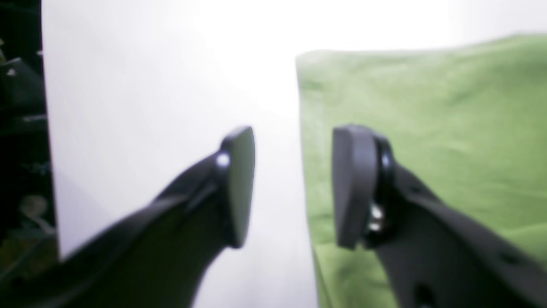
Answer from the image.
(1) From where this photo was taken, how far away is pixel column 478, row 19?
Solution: 18.6 centimeters or so.
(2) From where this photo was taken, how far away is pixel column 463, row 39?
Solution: 18.9 centimeters or so.
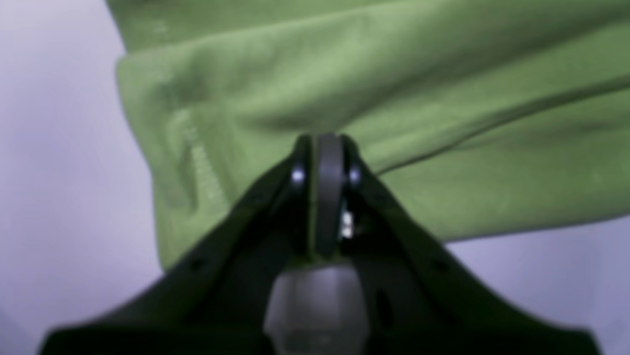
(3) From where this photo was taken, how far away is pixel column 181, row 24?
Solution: 11.4 centimeters or so.
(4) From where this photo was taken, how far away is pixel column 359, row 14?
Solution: 10.5 centimeters or so.
